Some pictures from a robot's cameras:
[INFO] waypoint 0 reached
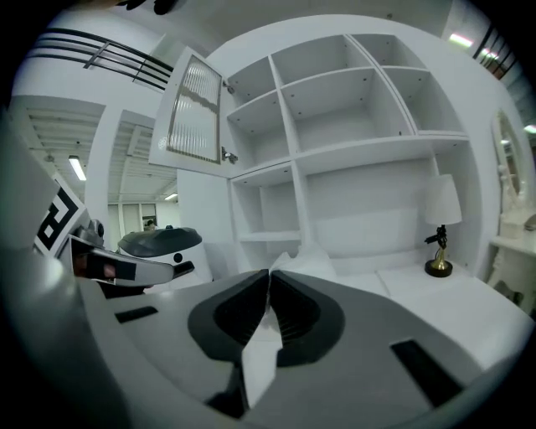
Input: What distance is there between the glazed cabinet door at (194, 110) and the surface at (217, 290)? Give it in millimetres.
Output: 586 millimeters.
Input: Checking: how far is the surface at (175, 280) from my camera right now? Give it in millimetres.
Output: 565 millimeters.
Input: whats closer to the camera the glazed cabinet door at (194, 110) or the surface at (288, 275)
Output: The surface at (288, 275).
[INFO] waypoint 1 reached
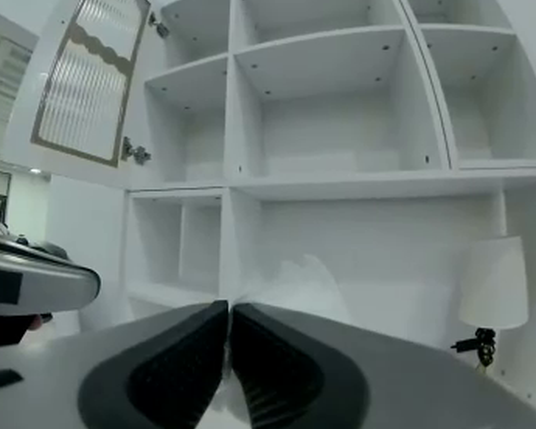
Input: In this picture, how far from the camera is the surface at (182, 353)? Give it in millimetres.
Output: 71 millimeters.
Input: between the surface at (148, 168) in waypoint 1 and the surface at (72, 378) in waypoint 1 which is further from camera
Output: The surface at (148, 168) in waypoint 1.
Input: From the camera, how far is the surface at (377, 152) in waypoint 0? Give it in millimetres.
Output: 342 millimeters.
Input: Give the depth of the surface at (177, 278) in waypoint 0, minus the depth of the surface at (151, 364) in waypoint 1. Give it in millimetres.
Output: 525 millimeters.
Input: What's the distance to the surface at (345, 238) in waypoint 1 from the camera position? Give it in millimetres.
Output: 647 millimeters.
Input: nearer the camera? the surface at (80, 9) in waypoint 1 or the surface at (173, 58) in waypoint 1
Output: The surface at (80, 9) in waypoint 1.
